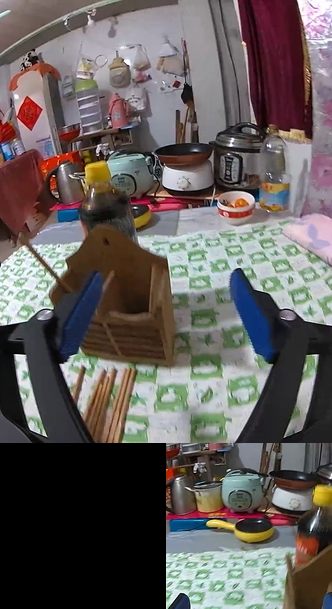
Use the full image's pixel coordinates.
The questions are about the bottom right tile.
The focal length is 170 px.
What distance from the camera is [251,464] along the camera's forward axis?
2.293 m

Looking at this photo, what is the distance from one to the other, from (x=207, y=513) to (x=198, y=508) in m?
0.081

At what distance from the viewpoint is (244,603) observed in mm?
364

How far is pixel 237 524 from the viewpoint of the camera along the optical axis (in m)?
0.701

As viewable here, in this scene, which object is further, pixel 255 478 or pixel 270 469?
pixel 270 469

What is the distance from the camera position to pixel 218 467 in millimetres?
2169

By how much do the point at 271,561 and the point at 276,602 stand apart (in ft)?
0.531

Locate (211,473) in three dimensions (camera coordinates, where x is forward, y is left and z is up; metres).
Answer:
(1.971, 0.443, 0.628)

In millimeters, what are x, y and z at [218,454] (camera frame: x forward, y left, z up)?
(1927, 362, 850)

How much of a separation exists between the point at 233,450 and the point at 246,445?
180 mm

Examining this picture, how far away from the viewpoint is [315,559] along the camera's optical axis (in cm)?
21.9

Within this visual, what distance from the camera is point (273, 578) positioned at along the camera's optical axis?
44.1cm

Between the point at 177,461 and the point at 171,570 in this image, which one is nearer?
the point at 171,570

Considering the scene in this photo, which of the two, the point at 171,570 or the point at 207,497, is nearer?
the point at 171,570

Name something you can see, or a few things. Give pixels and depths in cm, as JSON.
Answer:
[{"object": "yellow cap", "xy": [325, 496], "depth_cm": 22.4}, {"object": "wooden utensil holder", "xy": [307, 590], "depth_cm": 23.2}, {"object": "yellow pan", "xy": [250, 530], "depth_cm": 64.9}]

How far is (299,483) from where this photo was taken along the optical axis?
762 millimetres

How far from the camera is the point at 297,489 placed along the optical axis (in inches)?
31.05

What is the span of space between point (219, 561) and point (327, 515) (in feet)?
1.227
